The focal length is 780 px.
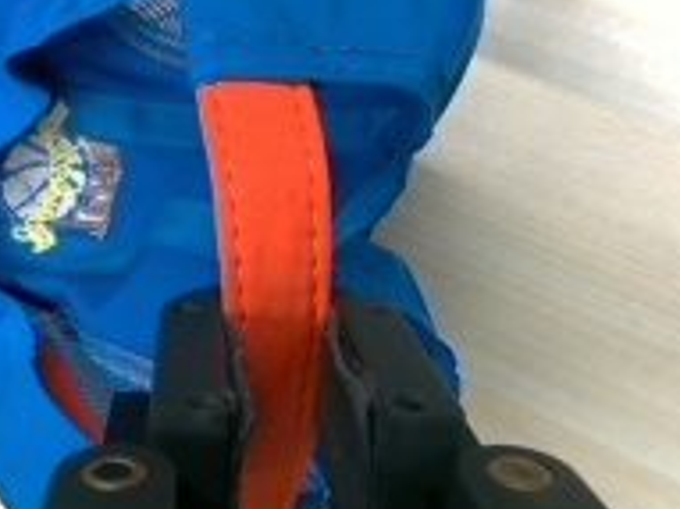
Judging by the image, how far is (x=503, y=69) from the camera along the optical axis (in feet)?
0.724

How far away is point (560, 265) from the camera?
21.5cm

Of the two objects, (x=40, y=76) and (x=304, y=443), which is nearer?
(x=304, y=443)

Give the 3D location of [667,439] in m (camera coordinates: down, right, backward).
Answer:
(0.047, 0.081, -0.208)

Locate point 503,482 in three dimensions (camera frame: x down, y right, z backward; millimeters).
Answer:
(21, 14, -72)

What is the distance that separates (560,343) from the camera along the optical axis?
21.4cm

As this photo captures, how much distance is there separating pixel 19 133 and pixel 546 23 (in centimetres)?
14.7

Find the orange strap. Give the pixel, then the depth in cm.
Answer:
(272, 215), 9.9 cm

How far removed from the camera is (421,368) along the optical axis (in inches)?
3.38

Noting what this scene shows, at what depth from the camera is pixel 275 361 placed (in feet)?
0.342

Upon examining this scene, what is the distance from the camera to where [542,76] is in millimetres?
219

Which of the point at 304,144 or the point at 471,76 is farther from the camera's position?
the point at 471,76

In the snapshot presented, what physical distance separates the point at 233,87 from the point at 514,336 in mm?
137

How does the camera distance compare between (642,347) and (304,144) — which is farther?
(642,347)

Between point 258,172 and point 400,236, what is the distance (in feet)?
0.411

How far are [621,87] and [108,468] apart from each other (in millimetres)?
184

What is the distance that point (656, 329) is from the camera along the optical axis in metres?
0.210

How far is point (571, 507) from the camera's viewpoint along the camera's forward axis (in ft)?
0.225
